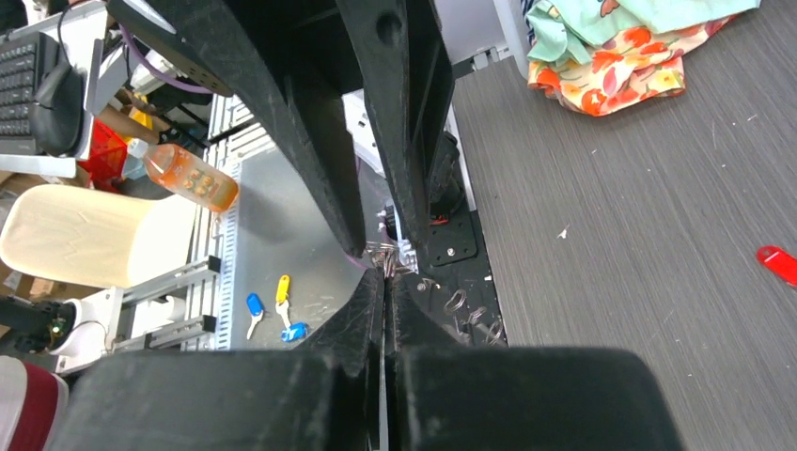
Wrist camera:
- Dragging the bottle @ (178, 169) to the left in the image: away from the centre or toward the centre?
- Away from the centre
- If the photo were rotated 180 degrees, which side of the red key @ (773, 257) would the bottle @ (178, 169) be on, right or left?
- Right
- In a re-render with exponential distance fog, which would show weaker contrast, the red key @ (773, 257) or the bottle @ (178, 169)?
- The bottle
